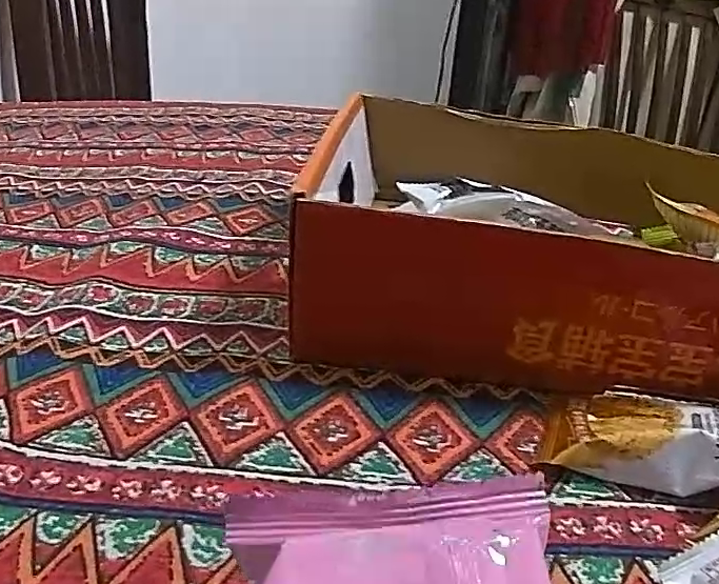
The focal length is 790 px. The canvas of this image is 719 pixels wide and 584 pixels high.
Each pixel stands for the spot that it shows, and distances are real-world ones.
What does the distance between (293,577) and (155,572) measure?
85 mm

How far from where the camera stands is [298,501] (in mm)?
162

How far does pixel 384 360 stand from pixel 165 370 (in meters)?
0.089

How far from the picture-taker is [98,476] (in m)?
0.247

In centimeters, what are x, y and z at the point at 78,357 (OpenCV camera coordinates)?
(-11.7, 2.4, 31.4)

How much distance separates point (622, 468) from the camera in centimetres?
26.0

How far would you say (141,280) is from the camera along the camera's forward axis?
15.23 inches

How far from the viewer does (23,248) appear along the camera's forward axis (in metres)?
0.414

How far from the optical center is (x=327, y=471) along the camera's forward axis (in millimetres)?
259

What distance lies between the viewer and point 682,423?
271 mm

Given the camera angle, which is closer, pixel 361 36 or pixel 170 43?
pixel 170 43

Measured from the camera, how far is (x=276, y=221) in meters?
0.473

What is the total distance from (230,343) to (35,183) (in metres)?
0.280

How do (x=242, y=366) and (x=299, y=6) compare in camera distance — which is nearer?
(x=242, y=366)

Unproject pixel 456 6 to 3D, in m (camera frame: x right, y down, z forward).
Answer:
(0.231, -0.731, 1.900)

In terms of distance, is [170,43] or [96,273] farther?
[170,43]
